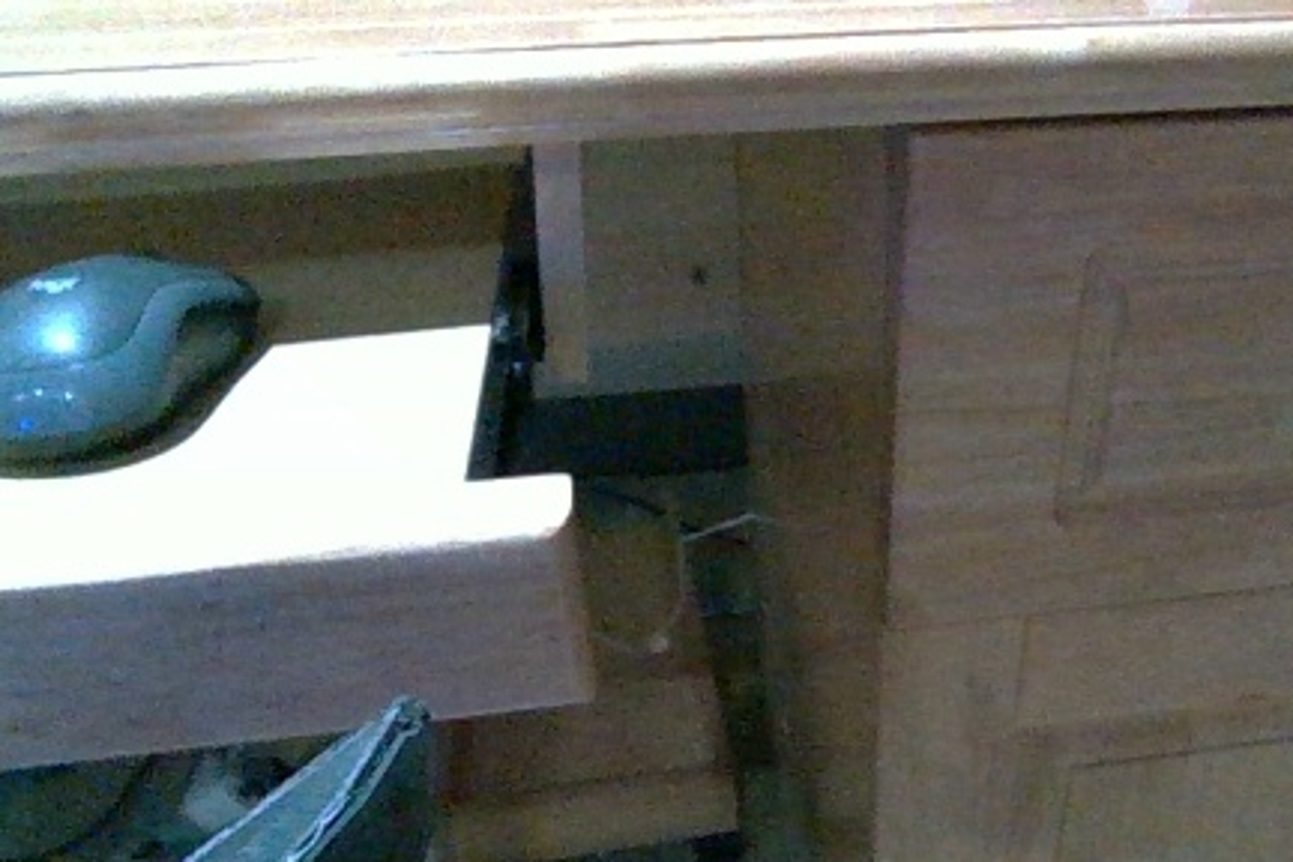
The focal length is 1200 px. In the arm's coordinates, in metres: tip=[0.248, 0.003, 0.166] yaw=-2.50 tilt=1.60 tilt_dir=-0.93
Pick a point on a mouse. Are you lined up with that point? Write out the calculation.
Mouse: at (88, 354)
Where the gripper would land if lowered vertically: (906, 801)
Error right in the picture ≈ -0.186 m
Error up in the picture ≈ 0.187 m
Picture right, in the arm's axes = (cos(yaw), sin(yaw)) = (cos(-2.50), sin(-2.50)) = (-0.801, -0.598)
Picture up, in the arm's axes = (-sin(yaw), cos(yaw)) = (0.598, -0.801)
Move = error right × picture right + error up × picture up = -0.186 × (-0.801, -0.598) + 0.187 × (0.598, -0.801) = (0.261, -0.039) m
New position = tip + move = (0.248, 0.003) + (0.261, -0.039) = (0.509, -0.036) m
Distance to move = √(0.261² + (-0.039)²) = 0.264 m
Lined up (within 0.02 m)? 0.264 ≥ 0.02, so no
